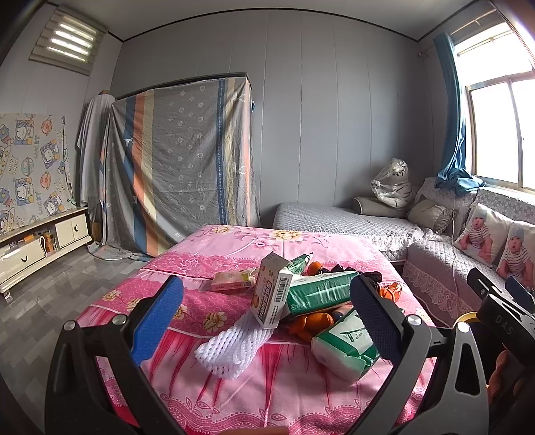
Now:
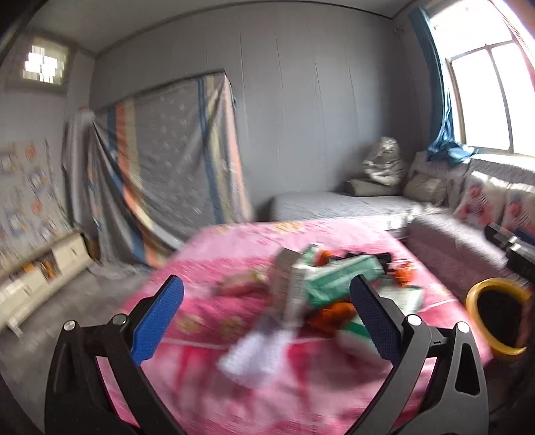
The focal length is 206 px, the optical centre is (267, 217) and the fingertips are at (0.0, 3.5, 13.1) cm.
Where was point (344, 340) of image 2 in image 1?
[318, 349]
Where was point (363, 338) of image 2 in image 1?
[337, 349]
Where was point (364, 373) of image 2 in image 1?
[332, 383]
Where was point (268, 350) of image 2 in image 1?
[245, 346]
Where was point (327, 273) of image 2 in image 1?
[312, 283]
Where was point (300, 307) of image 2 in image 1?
[280, 311]
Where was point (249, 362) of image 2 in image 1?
[225, 354]
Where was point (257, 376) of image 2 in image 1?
[231, 369]
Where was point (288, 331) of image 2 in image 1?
[266, 331]
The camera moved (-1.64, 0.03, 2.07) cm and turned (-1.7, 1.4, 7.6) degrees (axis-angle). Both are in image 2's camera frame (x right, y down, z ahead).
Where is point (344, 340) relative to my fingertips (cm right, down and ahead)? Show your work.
Same point in image 1: (318, 349)
Lens distortion: too large to triangulate
Estimated depth ≈ 22.6 cm
Right of the camera ≈ 10.4 cm
Down from the camera ≈ 16.6 cm
Offset = (right, down, depth) - fingertips = (10.4, 16.6, 22.6) - (0.0, 3.5, 13.1) = (10.4, 13.1, 9.5) cm
Is that point where the fingertips would close? no
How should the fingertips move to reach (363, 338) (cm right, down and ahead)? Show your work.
Same point in image 1: (337, 349)
Lens distortion: too large to triangulate
Estimated depth ≈ 20.5 cm
Right of the camera ≈ 12.1 cm
Down from the camera ≈ 15.3 cm
Offset = (right, down, depth) - fingertips = (12.1, 15.3, 20.5) - (0.0, 3.5, 13.1) = (12.1, 11.8, 7.4) cm
Is that point where the fingertips would close? no
